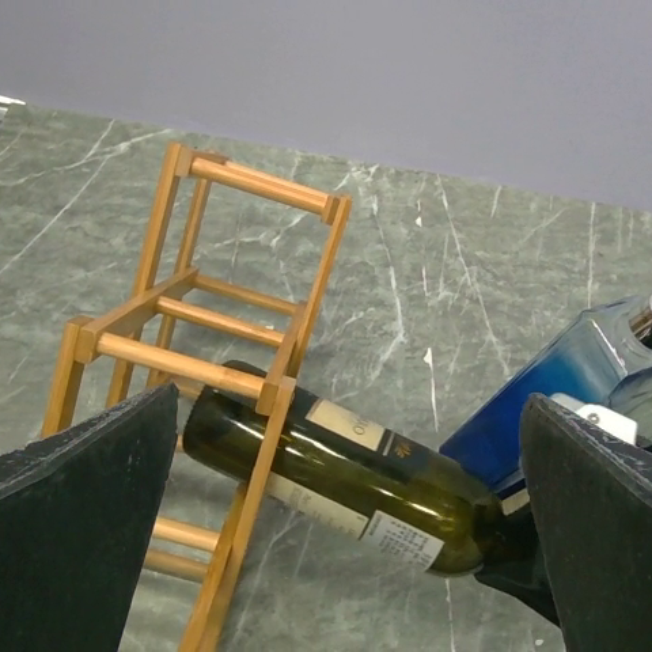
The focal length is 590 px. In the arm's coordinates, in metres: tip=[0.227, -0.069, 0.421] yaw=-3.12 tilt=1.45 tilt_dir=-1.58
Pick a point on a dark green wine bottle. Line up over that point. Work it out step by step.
Dark green wine bottle: at (359, 476)
Where the gripper would land: (231, 600)
Error right in the picture: about 0.054 m
Error up in the picture: about 0.048 m
Picture right, in the arm's axes = (cos(yaw), sin(yaw)) = (cos(-3.12), sin(-3.12)) = (-1.000, -0.022)
Picture up, in the arm's axes = (-sin(yaw), cos(yaw)) = (0.022, -1.000)
Move = error right * picture right + error up * picture up = 0.054 * (-1.000, -0.022) + 0.048 * (0.022, -1.000) = (-0.053, -0.049) m
Goal = tip + move = (0.227, -0.069) + (-0.053, -0.049) = (0.174, -0.118) m
Length of the move = sqrt((-0.053)^2 + (-0.049)^2) = 0.072 m
Already lined up (within 0.02 m)? 0.072 >= 0.02, so no
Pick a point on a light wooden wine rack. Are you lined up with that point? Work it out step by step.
Light wooden wine rack: at (87, 345)
Where the gripper would land: (231, 600)
Error right in the picture: about -0.105 m
Error up in the picture: about 0.089 m
Picture right, in the arm's axes = (cos(yaw), sin(yaw)) = (cos(-3.12), sin(-3.12)) = (-1.000, -0.022)
Picture up, in the arm's axes = (-sin(yaw), cos(yaw)) = (0.022, -1.000)
Move = error right * picture right + error up * picture up = -0.105 * (-1.000, -0.022) + 0.089 * (0.022, -1.000) = (0.107, -0.087) m
Goal = tip + move = (0.227, -0.069) + (0.107, -0.087) = (0.334, -0.156) m
Length of the move = sqrt(0.107^2 + (-0.087)^2) = 0.138 m
Lined up (within 0.02 m)? 0.138 >= 0.02, so no
